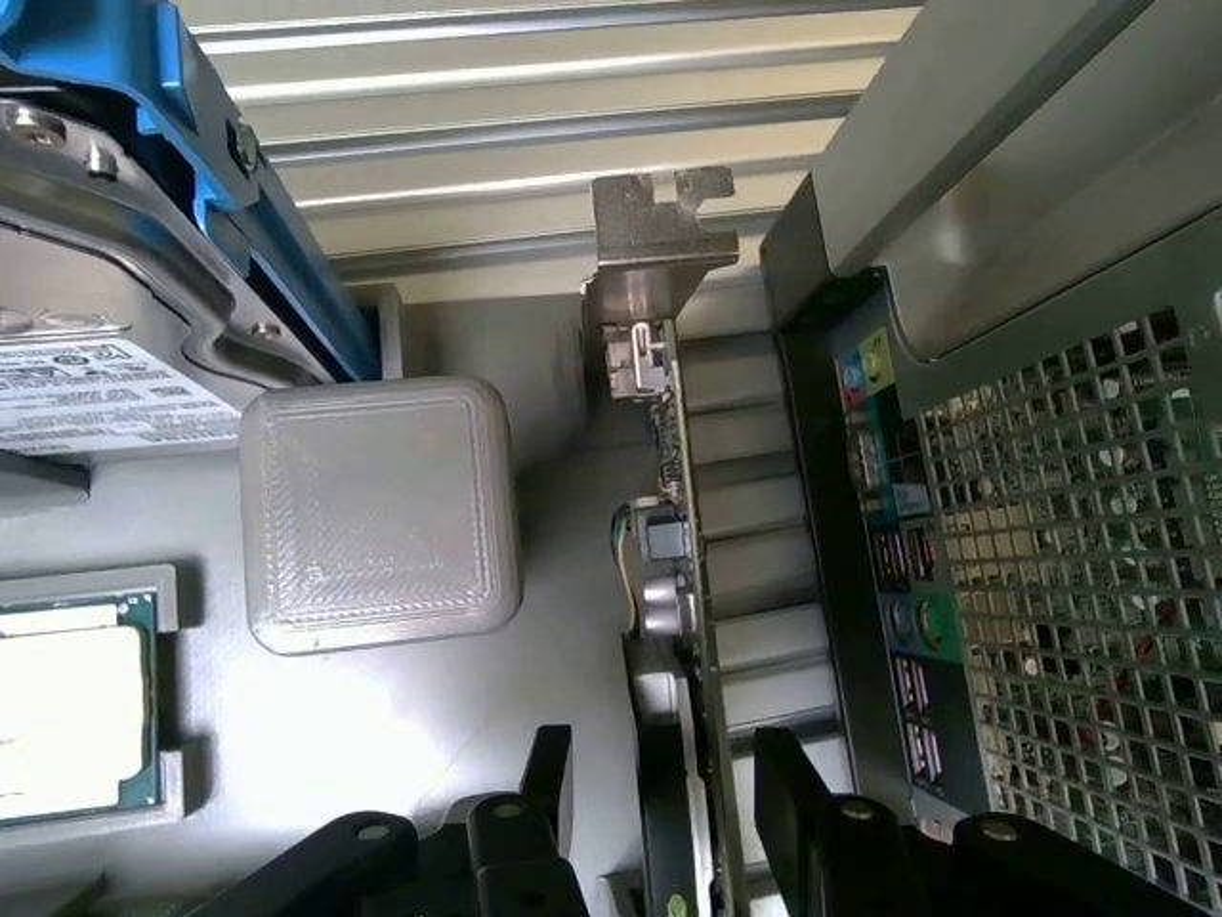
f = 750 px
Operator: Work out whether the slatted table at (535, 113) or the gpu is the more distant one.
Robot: slatted table
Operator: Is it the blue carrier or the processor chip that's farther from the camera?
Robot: processor chip
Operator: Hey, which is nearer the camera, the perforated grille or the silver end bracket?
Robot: silver end bracket
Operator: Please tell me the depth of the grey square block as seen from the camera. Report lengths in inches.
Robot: 3.1
